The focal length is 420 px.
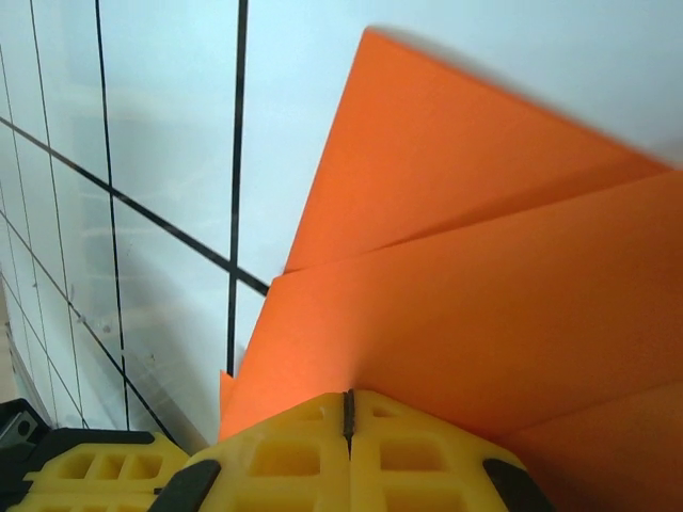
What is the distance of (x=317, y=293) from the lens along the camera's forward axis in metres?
0.096

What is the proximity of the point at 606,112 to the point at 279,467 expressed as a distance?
0.073 metres

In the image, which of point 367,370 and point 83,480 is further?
point 83,480

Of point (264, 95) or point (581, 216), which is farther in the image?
point (264, 95)

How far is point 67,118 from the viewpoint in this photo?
0.212 metres

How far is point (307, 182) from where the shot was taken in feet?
0.310

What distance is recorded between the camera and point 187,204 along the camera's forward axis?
13.7cm

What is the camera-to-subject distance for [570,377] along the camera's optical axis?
60 mm

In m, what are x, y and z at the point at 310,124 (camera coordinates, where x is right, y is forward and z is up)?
(-0.007, 0.091, 0.029)

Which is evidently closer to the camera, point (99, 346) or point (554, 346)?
point (554, 346)

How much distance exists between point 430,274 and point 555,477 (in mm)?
37

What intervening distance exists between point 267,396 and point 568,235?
89mm

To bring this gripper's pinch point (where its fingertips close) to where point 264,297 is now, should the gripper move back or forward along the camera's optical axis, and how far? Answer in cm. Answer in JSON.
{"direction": "forward", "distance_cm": 2.2}

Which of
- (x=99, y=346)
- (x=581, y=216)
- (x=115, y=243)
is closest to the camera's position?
(x=581, y=216)

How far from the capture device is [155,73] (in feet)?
0.448

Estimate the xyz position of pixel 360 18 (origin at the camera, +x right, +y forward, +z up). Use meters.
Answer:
(0.003, 0.077, 0.044)

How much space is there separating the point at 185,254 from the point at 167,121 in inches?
1.74

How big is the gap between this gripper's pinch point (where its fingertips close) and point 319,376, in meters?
0.012

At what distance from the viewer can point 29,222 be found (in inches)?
12.98

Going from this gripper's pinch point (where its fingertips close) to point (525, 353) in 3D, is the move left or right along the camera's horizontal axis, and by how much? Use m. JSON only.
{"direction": "right", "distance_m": 0.026}

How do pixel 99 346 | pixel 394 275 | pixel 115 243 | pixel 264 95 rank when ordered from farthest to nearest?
1. pixel 99 346
2. pixel 115 243
3. pixel 264 95
4. pixel 394 275

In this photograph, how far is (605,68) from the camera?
52 millimetres

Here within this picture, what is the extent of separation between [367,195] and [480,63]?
3.0 centimetres

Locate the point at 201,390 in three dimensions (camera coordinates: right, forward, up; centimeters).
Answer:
(-5.2, 15.6, -4.9)

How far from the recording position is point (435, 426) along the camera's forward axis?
0.238 ft

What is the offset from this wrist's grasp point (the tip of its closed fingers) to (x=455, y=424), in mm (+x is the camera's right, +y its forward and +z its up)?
(19, -17, 5)

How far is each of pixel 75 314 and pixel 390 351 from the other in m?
0.267
